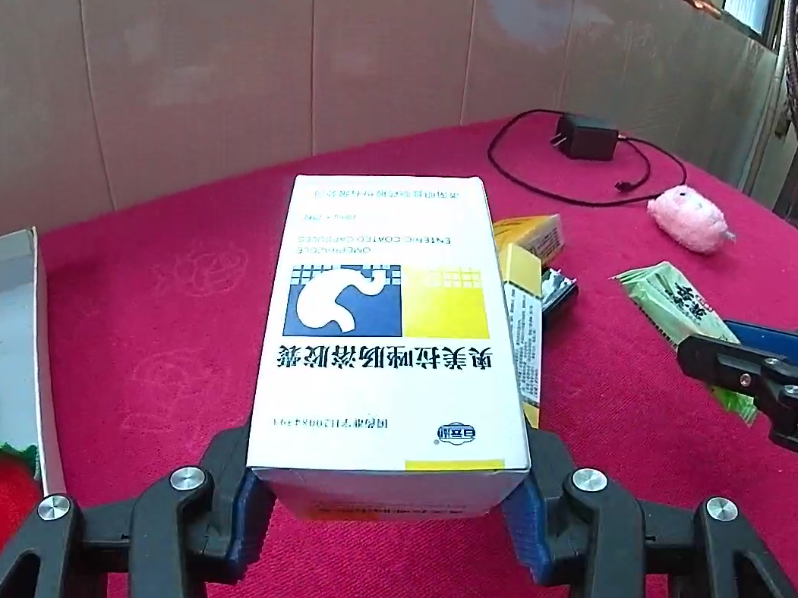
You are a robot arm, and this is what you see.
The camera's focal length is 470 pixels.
Tip to tip, the blue-and-yellow panel measures about four centimetres.
The distance between the lens and the blue-and-yellow panel is ten centimetres.
